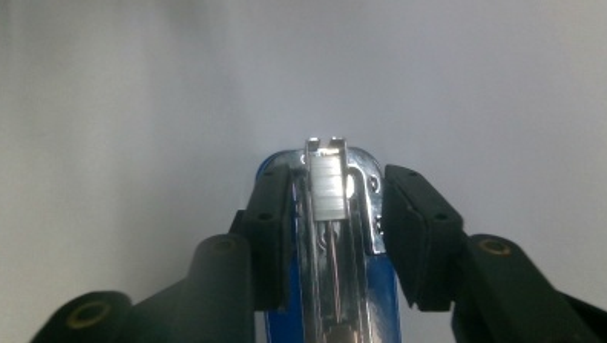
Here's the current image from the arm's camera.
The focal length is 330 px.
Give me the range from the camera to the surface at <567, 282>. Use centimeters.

14.9 centimeters

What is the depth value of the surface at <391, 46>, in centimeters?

17.8 centimeters

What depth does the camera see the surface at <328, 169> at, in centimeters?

12.2 centimeters

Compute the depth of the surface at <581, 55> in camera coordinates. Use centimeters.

18.0 centimeters

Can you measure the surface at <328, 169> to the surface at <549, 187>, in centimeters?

11.8 centimeters

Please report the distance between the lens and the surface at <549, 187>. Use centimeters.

16.0 centimeters

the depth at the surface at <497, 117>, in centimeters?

16.9 centimeters

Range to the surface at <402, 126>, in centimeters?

16.6 centimeters

